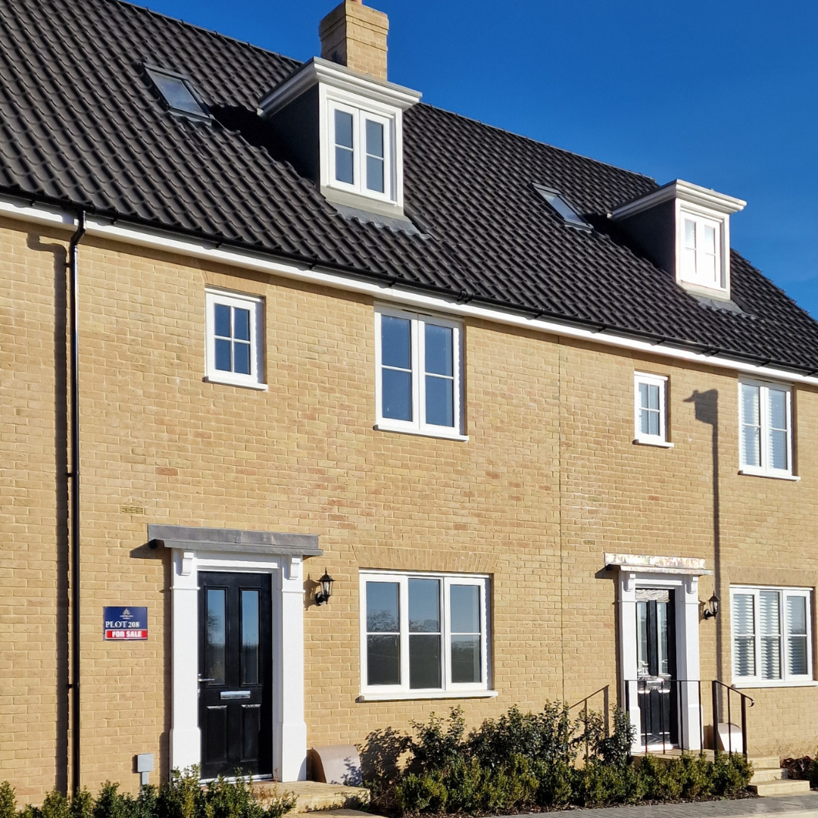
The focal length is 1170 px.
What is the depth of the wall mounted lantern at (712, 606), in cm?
1784.4
